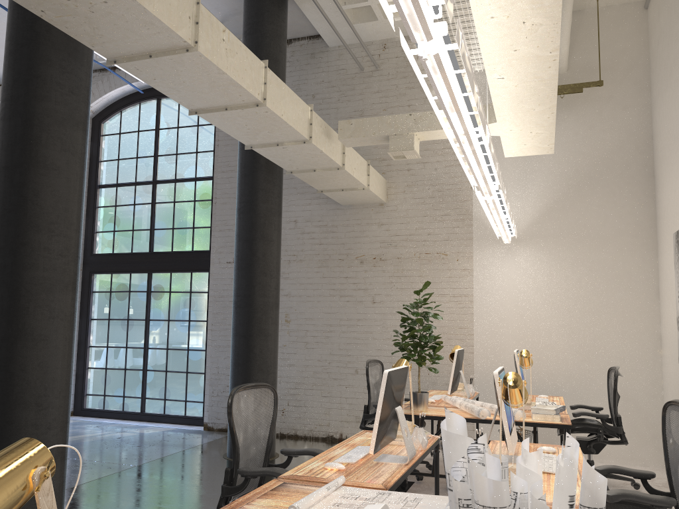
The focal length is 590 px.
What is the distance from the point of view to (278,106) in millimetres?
4438

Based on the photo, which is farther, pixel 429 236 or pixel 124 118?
pixel 124 118

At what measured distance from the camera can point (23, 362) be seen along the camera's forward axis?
3462mm

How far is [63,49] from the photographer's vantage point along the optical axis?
3.72 meters

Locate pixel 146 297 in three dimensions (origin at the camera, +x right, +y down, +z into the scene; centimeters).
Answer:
(-291, 52, 888)

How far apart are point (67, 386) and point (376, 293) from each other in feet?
14.2

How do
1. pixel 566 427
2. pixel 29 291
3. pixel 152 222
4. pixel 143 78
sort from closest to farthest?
pixel 29 291, pixel 143 78, pixel 566 427, pixel 152 222

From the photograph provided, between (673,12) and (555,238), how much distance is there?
2.51m

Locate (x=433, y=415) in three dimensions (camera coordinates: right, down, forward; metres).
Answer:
(0.74, 1.19, 4.62)

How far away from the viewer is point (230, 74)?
3.76 metres

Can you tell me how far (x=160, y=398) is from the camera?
340 inches

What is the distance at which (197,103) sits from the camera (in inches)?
167

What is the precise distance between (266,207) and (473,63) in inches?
121

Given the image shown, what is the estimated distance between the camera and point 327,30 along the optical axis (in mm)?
7568

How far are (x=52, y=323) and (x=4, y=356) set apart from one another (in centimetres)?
31

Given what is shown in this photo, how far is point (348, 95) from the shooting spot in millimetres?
7839

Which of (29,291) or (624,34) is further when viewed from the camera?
(624,34)

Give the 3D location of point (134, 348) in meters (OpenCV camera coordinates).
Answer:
(-3.10, 1.28, 8.89)

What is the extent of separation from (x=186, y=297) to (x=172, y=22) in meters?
5.96

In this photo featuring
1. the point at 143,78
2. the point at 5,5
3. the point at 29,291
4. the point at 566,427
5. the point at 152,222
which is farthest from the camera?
the point at 152,222

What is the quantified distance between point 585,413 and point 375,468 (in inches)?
121

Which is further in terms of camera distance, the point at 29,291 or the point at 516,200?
the point at 516,200

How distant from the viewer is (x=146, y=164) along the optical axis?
919 cm
